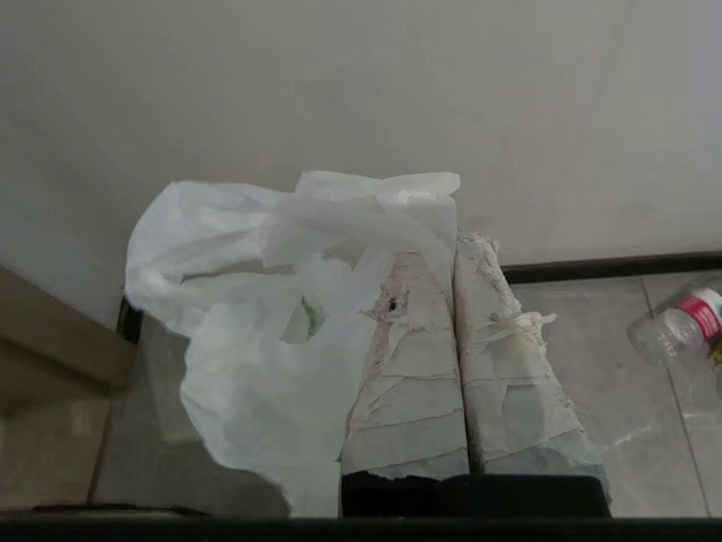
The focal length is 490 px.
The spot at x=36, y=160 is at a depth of 53cm.
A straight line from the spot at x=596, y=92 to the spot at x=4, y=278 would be 66cm long.
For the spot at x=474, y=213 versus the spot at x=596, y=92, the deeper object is the spot at x=474, y=213.
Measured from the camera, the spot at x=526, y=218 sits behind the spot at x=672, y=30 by 24cm.
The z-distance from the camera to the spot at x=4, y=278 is 58cm.
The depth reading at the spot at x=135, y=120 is 48cm.
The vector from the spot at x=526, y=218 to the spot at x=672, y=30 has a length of 28cm.
